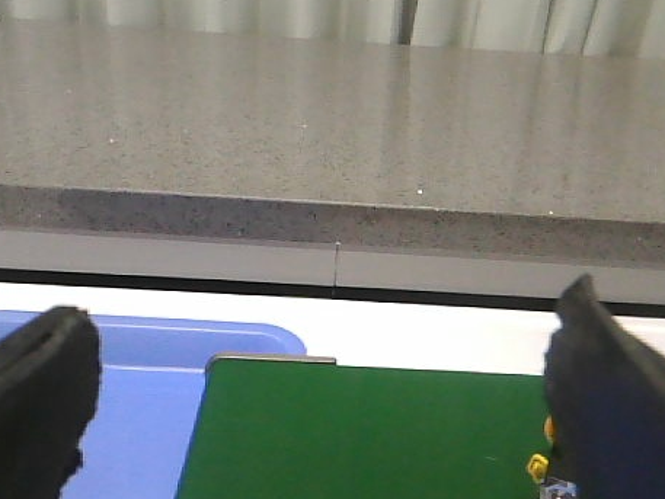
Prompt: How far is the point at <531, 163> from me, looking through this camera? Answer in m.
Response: 0.716 meters

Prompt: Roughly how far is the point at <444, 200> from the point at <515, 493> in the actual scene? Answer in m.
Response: 0.299 meters

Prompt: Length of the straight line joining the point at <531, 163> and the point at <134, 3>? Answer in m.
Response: 0.731 meters

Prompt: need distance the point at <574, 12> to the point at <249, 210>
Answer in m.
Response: 0.756 meters

